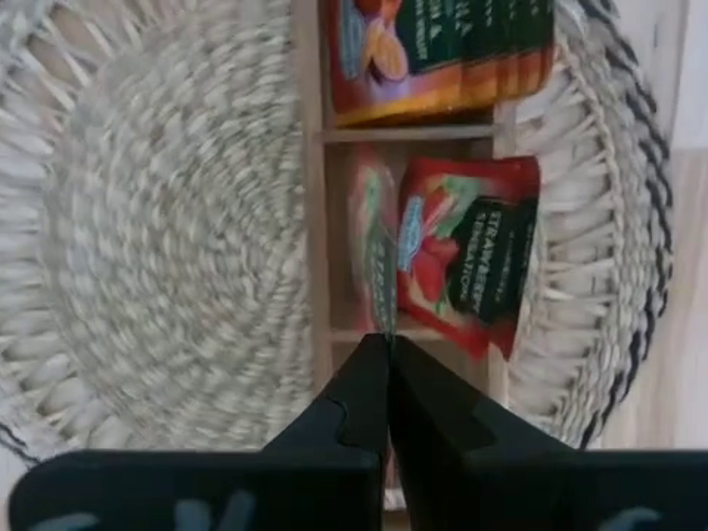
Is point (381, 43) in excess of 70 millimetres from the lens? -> Yes.
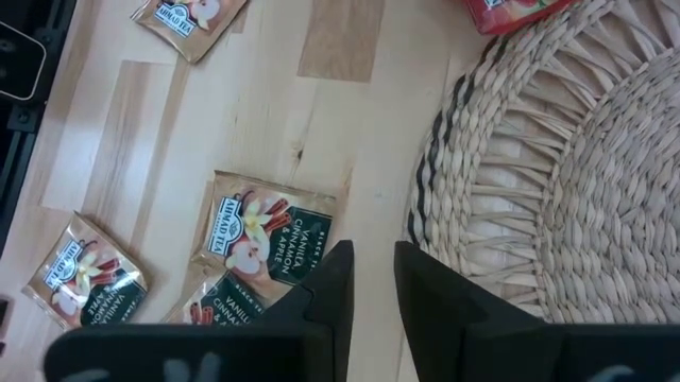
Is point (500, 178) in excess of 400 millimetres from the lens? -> No.
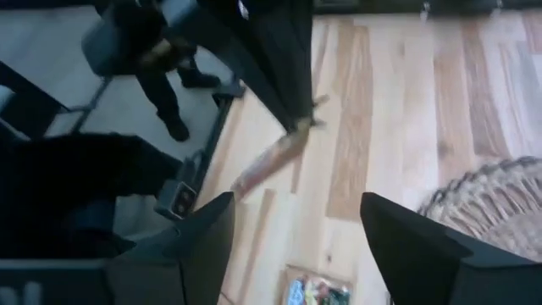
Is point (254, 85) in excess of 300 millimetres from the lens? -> No.
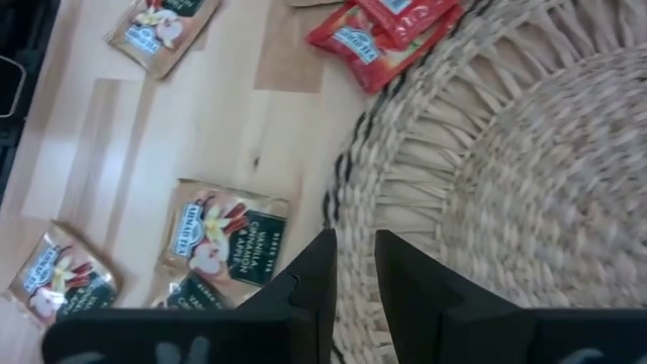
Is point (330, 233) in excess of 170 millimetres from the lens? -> No.
